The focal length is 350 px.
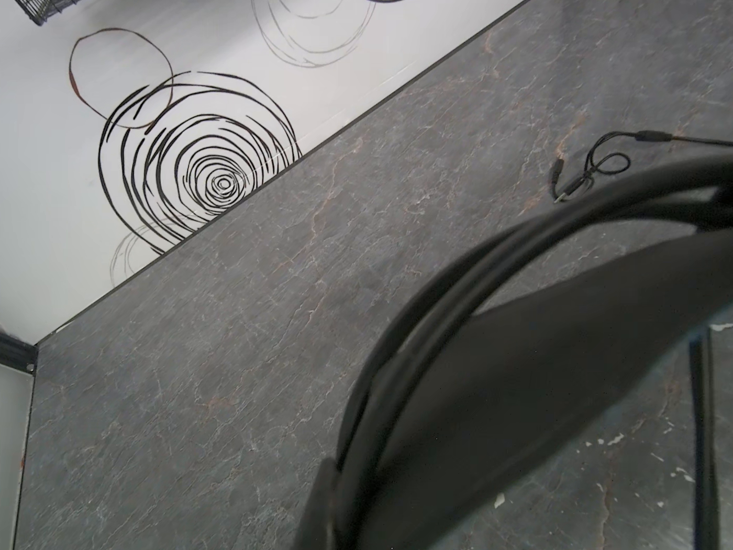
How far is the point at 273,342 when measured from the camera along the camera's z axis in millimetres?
416

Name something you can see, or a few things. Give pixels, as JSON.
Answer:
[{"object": "headband", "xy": [530, 344]}]

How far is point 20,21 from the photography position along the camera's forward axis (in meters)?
0.38

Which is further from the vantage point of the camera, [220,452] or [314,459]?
[220,452]

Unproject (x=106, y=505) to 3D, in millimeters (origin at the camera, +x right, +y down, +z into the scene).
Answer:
(-285, 235, 370)

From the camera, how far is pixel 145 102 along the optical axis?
1.578 ft

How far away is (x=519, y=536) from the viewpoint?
0.870 ft

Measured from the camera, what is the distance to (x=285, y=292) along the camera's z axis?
452 millimetres

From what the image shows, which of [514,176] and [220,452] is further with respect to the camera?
[514,176]

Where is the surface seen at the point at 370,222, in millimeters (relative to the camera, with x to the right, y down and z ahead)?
(4, -65, 471)

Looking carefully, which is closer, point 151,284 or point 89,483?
point 89,483

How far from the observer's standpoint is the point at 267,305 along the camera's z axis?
0.45 meters

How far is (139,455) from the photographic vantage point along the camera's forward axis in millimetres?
391

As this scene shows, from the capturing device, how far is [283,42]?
52.2 centimetres

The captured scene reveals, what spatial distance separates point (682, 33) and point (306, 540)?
0.69 m

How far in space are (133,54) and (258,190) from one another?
0.764 ft

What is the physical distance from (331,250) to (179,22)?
1.137ft

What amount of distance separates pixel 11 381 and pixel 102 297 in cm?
17.4
